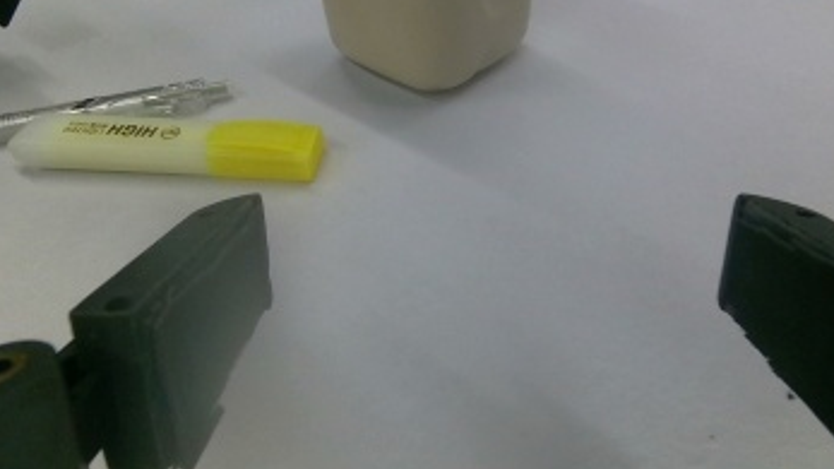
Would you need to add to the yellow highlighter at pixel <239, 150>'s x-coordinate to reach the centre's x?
yes
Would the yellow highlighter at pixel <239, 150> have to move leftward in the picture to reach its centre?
no
